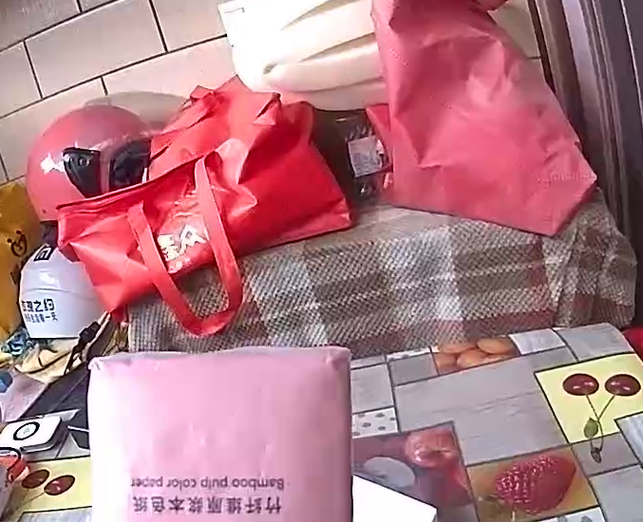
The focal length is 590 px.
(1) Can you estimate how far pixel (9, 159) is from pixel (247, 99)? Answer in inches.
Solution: 24.0 in
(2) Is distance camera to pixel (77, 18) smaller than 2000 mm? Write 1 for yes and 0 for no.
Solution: 1
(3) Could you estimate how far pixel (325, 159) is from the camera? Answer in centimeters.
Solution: 82.6 cm
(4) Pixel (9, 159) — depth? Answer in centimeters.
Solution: 109.4 cm
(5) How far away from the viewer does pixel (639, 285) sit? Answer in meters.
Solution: 0.762 m
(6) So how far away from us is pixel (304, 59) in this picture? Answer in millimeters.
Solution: 790 mm
